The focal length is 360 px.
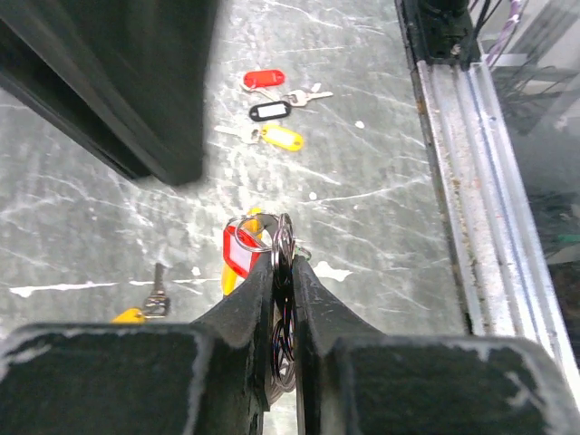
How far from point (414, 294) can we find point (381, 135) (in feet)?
0.596

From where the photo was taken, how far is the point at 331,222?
36.9cm

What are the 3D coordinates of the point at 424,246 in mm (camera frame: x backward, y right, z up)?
(-363, 139, -28)

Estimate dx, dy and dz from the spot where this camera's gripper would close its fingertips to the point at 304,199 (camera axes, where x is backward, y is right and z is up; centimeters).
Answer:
(-22.7, 1.4, 4.0)

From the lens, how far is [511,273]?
356 mm

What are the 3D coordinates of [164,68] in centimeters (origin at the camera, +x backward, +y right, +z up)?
(-8.4, -3.0, 3.6)

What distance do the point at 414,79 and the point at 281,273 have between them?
0.401 metres

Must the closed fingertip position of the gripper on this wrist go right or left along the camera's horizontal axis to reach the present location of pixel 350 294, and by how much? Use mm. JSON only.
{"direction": "right", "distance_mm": 58}

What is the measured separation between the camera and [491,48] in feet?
1.607

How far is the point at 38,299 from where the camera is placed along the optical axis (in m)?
0.334

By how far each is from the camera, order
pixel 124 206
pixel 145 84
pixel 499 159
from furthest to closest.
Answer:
pixel 499 159
pixel 124 206
pixel 145 84

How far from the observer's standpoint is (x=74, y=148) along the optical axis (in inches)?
15.36

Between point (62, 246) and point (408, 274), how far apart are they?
1.138 ft

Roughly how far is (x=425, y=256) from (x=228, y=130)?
0.252 m

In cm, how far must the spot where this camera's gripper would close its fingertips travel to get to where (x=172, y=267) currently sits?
23.2

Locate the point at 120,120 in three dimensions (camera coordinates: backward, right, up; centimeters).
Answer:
(-7.8, -3.8, 2.2)

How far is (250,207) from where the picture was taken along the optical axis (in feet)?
1.220

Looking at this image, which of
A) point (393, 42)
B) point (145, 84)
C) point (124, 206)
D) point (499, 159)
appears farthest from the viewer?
point (393, 42)

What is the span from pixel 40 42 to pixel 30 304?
1.157ft

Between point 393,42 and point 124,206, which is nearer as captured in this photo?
point 124,206

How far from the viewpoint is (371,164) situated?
15.50 inches

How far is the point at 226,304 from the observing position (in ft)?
0.305

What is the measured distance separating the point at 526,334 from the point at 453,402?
38.5cm

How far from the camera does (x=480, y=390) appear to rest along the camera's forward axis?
3.1 centimetres

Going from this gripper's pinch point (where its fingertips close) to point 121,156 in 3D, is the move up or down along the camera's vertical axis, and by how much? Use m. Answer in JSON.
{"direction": "up", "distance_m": 0.037}

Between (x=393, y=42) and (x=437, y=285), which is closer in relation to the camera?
(x=437, y=285)
